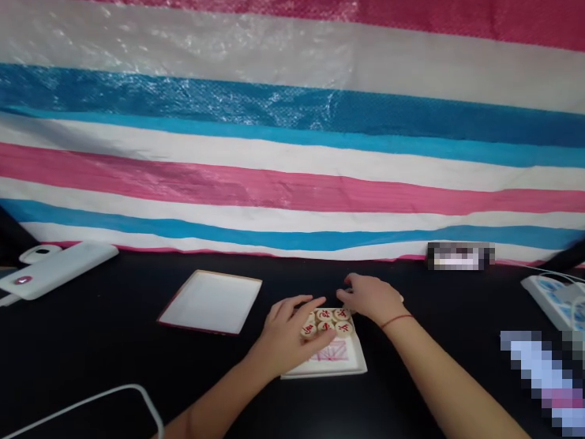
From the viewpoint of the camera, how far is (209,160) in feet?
1.143

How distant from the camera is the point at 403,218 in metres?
0.419

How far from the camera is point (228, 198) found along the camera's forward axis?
376mm

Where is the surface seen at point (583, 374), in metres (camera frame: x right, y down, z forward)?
(0.473, 0.333, 0.356)

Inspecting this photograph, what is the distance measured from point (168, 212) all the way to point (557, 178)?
59.0 cm

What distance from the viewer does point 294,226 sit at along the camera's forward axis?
40.4 centimetres

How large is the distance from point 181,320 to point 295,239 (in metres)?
0.239

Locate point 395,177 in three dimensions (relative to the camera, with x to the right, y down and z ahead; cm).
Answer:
(14.4, -7.6, 34.2)

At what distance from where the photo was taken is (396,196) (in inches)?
14.99

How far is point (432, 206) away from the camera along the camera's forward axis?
405 mm

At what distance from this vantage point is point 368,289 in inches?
13.49

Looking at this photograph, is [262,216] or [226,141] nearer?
[226,141]

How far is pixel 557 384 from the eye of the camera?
0.371 m

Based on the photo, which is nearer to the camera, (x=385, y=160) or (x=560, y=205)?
(x=385, y=160)

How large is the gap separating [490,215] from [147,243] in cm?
65.2

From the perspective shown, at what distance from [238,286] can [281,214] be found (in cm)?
18.4

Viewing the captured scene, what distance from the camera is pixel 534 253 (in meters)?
0.555

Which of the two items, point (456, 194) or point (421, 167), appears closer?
point (421, 167)

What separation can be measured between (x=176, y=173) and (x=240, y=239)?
16.6 cm

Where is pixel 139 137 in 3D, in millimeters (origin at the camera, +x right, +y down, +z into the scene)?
(-187, -132, 328)

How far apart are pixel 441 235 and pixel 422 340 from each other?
32.1cm
